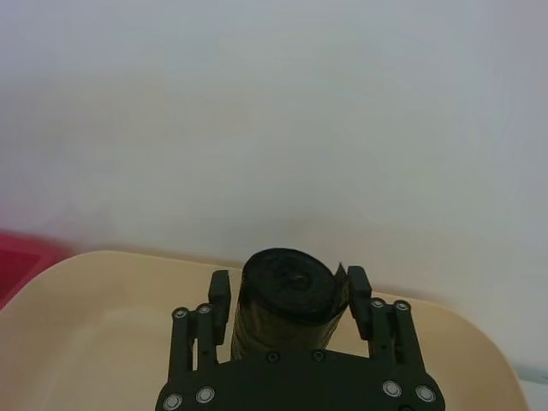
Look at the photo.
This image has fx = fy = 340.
Range to point (526, 358)? Report lengths in cm. Digits only.
30.3
Which is the far one, point (393, 75) or point (75, 352)?
point (75, 352)
Tell me the distance from the camera to point (267, 261). Report lengths in cm. Digits only.
16.9
How far is it from point (393, 75) over to point (44, 32)? Report lengths in cm. Digits only.
20.2
What's the camera's distance to point (359, 39)? Report lengths in cm. Digits only.
16.9
How far from the camera would you say point (287, 289) is? Report lengths in cm. Digits only.
15.7
